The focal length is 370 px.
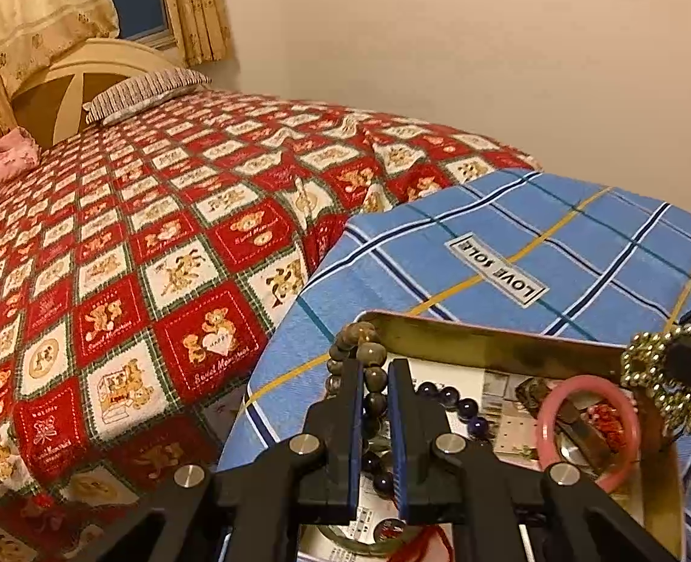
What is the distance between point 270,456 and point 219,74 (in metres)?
2.37

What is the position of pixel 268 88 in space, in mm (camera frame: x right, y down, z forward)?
(-521, -1245, 2173)

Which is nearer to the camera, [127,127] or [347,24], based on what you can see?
[127,127]

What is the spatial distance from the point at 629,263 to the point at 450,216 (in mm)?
196

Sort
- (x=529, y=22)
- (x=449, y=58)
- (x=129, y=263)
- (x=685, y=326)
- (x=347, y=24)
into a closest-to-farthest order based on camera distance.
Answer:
(x=685, y=326) < (x=129, y=263) < (x=529, y=22) < (x=449, y=58) < (x=347, y=24)

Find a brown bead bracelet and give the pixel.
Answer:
(362, 342)

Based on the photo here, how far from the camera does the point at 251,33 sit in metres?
1.90

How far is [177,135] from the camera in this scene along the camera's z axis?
897 mm

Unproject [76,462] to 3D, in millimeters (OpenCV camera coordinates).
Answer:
(-242, 160, 237)

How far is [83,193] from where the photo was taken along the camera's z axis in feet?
2.24

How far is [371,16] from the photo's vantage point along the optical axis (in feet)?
4.87

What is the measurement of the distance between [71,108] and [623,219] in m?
2.21

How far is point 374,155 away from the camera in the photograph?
0.51 metres

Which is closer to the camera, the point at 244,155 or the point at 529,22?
the point at 244,155

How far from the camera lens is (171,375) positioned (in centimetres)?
28.9

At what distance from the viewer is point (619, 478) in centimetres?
15.3

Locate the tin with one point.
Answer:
(489, 339)

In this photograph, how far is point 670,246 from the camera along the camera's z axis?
293 mm

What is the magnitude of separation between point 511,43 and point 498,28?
7.9 cm
